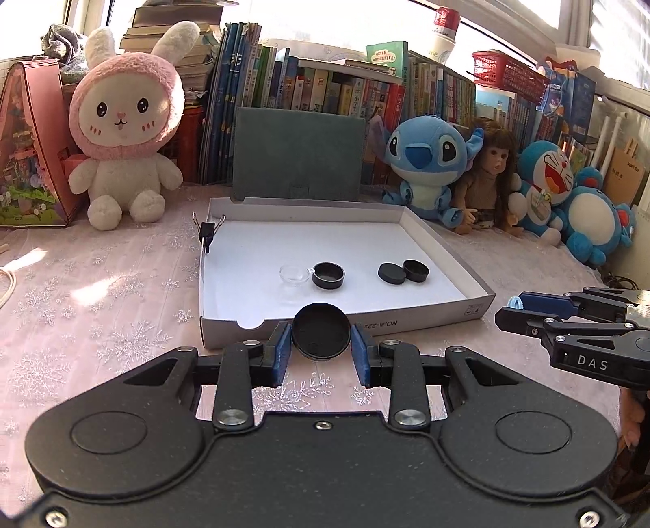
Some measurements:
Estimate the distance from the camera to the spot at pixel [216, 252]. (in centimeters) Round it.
Approx. 33 centimetres.

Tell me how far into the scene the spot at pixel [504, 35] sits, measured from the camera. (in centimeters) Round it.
Approx. 60 centimetres.

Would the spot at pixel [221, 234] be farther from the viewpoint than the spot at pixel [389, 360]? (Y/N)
Y.

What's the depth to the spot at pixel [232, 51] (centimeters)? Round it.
Approx. 39 centimetres.

